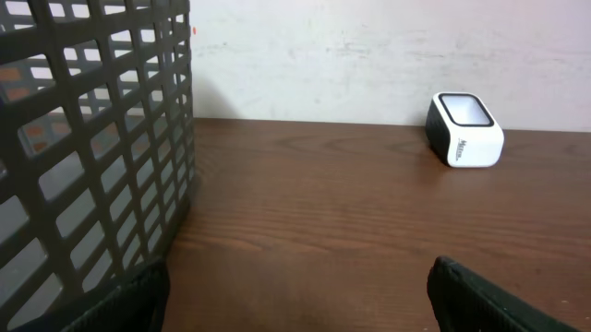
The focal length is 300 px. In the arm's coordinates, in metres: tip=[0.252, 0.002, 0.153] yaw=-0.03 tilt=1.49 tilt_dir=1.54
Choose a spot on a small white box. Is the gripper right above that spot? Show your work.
Small white box: at (463, 129)
Going straight down, the gripper lands: below the image
Error right in the image ≈ 0.255 m
Error up in the image ≈ 0.354 m
Image right, in the arm's axes = (cos(yaw), sin(yaw)) = (cos(-0.03), sin(-0.03)) = (1.000, -0.030)
Image up, in the arm's axes = (-sin(yaw), cos(yaw)) = (0.030, 1.000)
Move = error right × image right + error up × image up = 0.255 × (1.000, -0.030) + 0.354 × (0.030, 1.000) = (0.266, 0.346) m
New position = tip + move = (0.252, 0.002) + (0.266, 0.346) = (0.518, 0.348) m
Distance to move = √(0.266² + 0.346²) = 0.436 m
Lined up (within 0.02 m)? 0.436 ≥ 0.02, so no
